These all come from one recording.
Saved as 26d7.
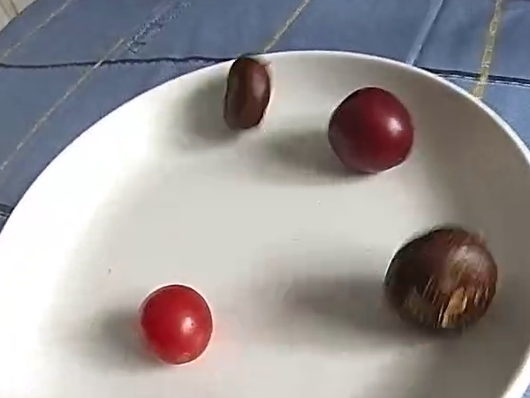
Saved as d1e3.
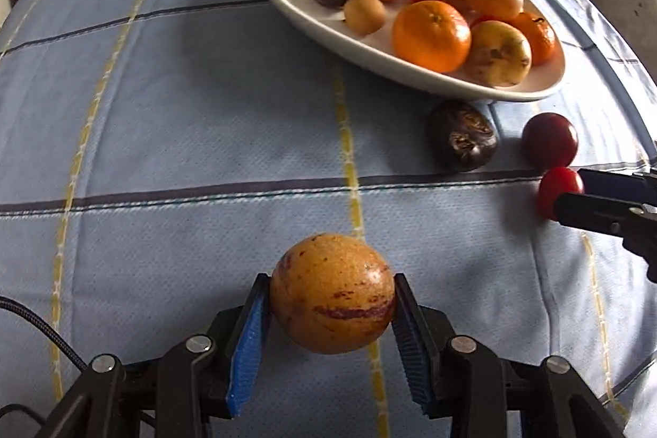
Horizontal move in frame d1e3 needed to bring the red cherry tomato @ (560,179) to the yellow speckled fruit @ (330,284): left.
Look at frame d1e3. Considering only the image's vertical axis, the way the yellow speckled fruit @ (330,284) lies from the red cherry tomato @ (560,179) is down.
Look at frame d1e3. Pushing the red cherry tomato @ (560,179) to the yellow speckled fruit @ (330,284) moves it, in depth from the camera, closer
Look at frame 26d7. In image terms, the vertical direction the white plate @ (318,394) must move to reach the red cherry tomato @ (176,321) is up.
